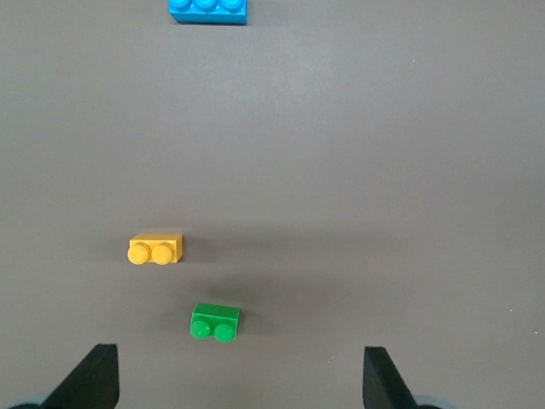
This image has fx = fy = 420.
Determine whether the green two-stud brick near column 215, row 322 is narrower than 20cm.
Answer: yes
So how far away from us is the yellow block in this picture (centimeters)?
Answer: 52.8cm
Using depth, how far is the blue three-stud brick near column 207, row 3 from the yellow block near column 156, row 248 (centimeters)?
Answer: 30.4cm
